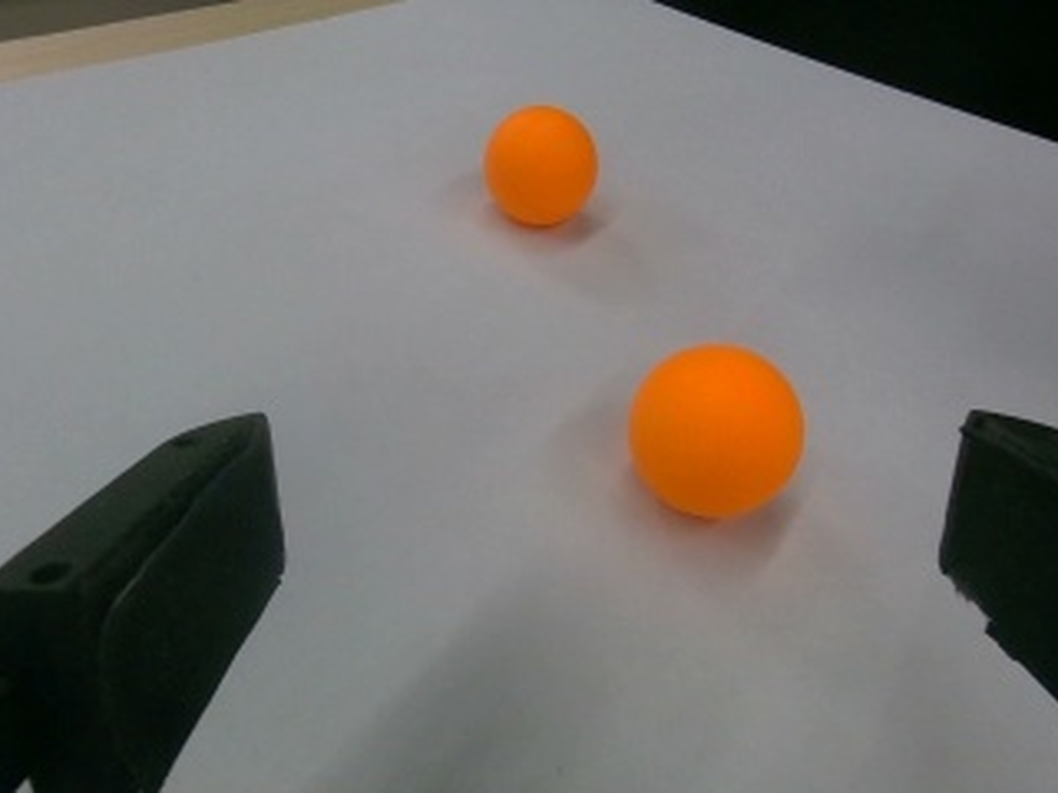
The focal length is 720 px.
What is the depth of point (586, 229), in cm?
26.2
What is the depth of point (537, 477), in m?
0.179
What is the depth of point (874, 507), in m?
0.185
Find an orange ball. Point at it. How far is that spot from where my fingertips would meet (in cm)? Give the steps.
Where the fingertips would meet: pixel (597, 444), depth: about 11.4 cm
Orange ball: pixel (719, 411), depth: about 15.1 cm
Ahead = object depth - fingertip depth = 15.1 - 11.4 = 3.7 cm
Right of the fingertips: about 2.9 cm
Down from the fingertips: about -0.4 cm
Total distance = sqrt(ahead^2 + right^2 + down^2) = sqrt(3.7^2 + 2.9^2 + (-0.4)^2) = 4.7 cm
